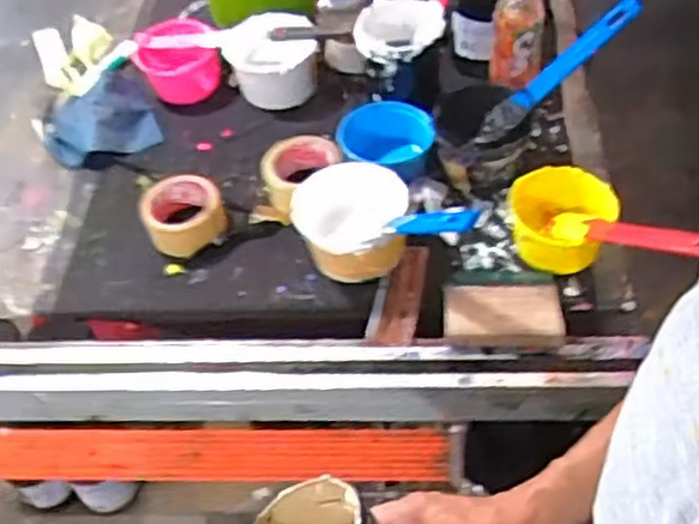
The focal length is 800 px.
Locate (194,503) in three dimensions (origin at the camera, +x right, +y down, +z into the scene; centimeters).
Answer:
(-26.3, 41.1, 138.4)

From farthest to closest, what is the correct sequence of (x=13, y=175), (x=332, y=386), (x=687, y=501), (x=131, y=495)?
(x=131, y=495) → (x=13, y=175) → (x=332, y=386) → (x=687, y=501)

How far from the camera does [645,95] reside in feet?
6.176

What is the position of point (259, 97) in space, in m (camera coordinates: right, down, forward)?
(-0.122, -0.224, 1.092)

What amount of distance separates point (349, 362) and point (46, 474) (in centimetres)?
52.7

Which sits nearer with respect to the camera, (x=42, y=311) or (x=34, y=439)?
(x=42, y=311)

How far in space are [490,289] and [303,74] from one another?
1.407ft

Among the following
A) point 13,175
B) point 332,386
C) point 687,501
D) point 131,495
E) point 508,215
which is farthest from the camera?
point 131,495

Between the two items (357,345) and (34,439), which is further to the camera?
(34,439)

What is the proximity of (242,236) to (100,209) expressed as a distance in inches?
7.83

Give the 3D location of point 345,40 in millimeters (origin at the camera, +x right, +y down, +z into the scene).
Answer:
(-5, -293, 1054)

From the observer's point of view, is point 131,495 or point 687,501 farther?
point 131,495

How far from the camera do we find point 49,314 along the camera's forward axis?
916 millimetres

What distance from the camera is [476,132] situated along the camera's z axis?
3.104ft

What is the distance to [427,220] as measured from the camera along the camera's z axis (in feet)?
2.483

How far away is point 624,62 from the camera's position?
1.840 meters

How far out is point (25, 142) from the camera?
1.099m

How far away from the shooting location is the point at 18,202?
1.028m

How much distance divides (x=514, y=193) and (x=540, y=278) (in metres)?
0.105

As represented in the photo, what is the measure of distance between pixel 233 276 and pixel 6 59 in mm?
583

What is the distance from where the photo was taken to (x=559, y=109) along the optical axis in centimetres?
100.4

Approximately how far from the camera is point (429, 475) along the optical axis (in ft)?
3.383

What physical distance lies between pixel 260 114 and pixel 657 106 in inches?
47.07
